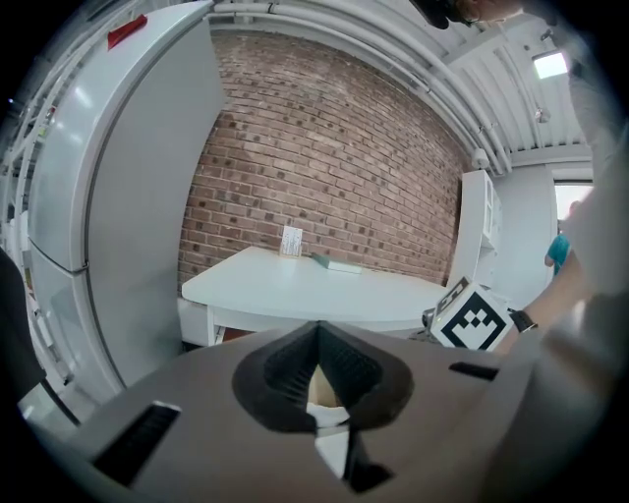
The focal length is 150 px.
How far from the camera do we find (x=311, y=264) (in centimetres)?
60.5

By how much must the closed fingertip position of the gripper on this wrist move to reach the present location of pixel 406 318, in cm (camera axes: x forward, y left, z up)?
(16.4, -18.8, -9.2)

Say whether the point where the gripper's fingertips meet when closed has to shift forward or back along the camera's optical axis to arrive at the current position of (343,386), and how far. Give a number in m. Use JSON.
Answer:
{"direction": "back", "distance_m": 0.038}

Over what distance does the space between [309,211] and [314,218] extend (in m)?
0.05

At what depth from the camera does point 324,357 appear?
0.09 m

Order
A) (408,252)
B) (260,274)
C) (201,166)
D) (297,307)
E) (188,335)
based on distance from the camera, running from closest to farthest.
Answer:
1. (297,307)
2. (260,274)
3. (201,166)
4. (188,335)
5. (408,252)

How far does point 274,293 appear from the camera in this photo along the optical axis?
0.821ft

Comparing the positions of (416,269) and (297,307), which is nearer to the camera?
(297,307)

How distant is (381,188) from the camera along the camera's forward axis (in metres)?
0.89

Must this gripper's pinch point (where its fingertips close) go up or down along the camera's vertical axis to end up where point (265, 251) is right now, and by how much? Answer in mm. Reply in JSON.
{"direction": "up", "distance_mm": 51}

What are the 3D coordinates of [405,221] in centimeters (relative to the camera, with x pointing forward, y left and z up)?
(97.6, -65.7, 21.9)

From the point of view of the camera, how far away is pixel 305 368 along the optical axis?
8.4cm

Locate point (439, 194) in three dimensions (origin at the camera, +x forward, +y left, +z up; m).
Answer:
(1.061, -1.126, 0.522)

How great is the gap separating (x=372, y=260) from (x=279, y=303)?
0.84 m

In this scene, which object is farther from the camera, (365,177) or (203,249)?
(365,177)

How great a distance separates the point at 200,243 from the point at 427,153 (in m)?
1.78

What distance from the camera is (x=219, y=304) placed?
0.18 meters

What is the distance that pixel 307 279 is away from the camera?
38.3 centimetres

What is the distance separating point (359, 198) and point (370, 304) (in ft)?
2.35

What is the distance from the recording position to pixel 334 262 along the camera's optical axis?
60.0 centimetres

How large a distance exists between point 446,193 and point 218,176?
1.82m

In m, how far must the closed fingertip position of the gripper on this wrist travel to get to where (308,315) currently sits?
0.11

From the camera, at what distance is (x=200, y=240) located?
2.122 feet

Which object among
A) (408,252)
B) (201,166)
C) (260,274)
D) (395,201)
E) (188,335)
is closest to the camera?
(260,274)

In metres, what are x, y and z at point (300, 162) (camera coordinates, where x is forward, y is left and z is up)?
(0.729, 0.082, 0.482)

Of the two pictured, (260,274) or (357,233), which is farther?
(357,233)

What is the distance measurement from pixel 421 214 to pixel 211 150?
1.46 meters
